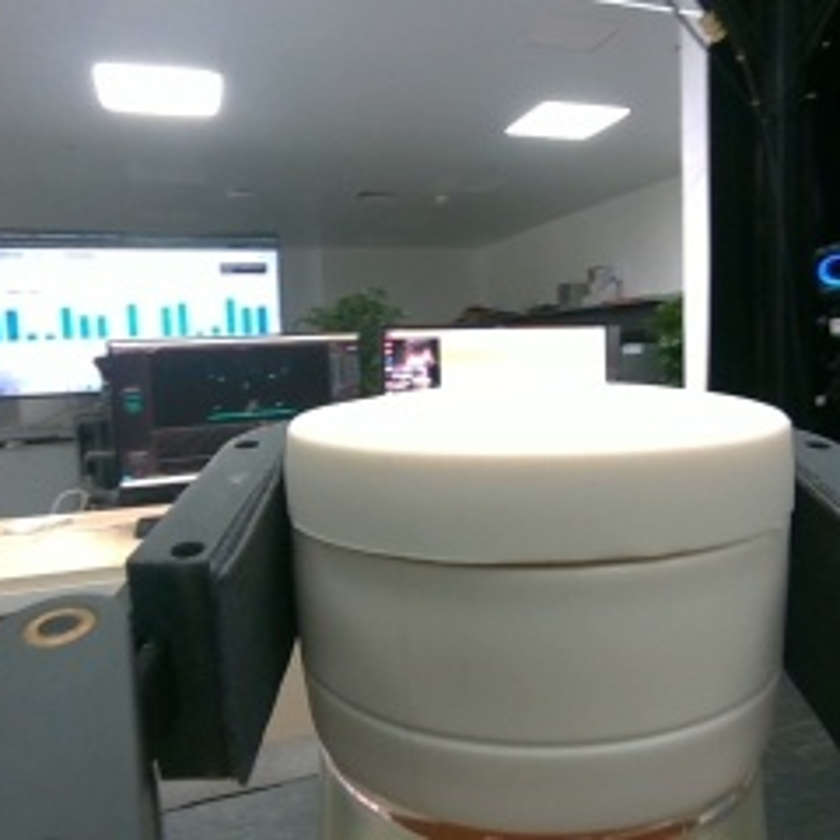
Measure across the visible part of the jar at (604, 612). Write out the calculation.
Actual span ≈ 4.9 cm
Opposite edges: (299, 612), (782, 612)
Apparent span = 782 − 299 = 483 px
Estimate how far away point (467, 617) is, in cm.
6.5
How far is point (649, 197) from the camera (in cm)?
485.7
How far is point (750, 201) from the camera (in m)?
1.26
